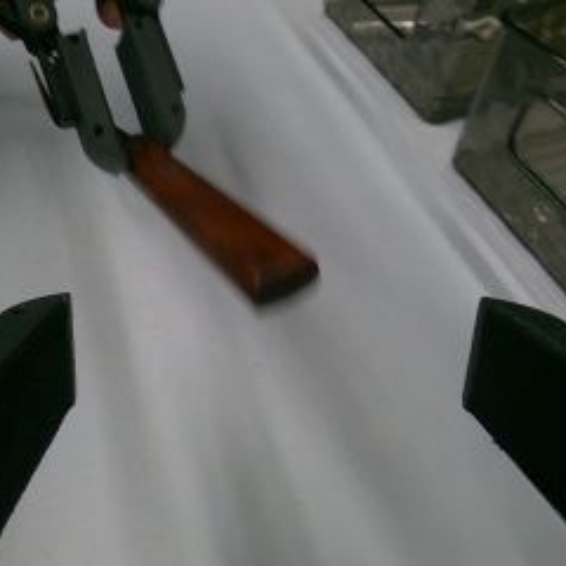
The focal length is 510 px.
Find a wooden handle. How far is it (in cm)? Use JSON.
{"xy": [270, 267], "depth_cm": 12.1}
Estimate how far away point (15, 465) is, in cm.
7.4
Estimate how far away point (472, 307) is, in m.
0.216
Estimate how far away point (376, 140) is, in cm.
28.3
